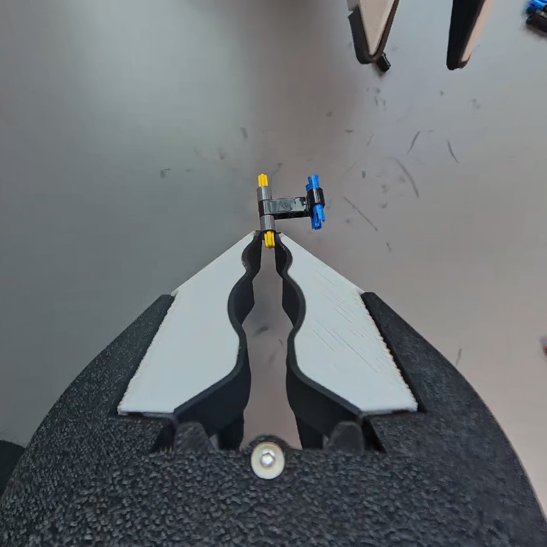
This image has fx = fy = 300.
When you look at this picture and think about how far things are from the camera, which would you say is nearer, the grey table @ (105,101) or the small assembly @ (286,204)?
the small assembly
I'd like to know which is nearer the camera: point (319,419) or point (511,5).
point (319,419)
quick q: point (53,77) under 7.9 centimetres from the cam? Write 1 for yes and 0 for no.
0
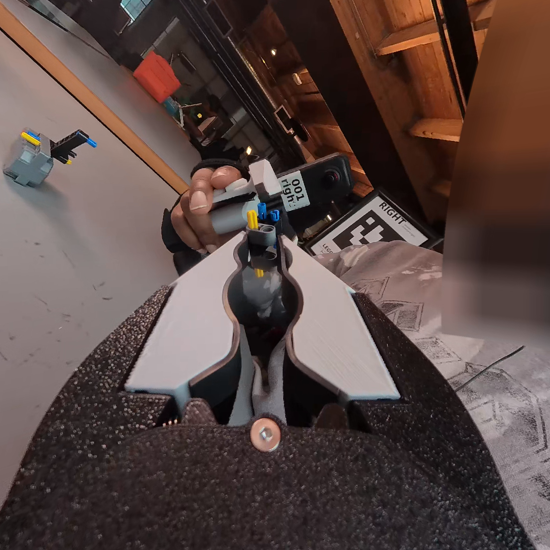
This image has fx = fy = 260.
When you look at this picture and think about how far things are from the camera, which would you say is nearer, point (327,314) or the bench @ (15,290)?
point (327,314)
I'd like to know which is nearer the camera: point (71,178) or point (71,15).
point (71,178)
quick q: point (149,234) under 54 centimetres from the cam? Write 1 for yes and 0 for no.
1
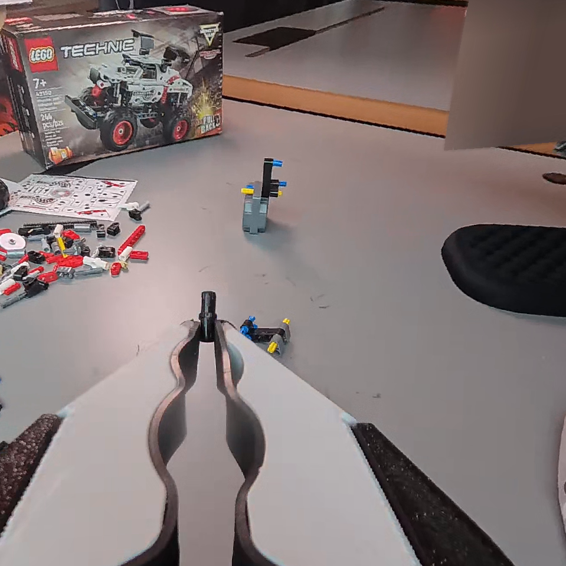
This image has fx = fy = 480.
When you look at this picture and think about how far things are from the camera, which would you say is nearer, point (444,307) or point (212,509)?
point (212,509)
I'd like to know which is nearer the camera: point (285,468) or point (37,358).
point (285,468)
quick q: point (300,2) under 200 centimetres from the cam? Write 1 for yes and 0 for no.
0
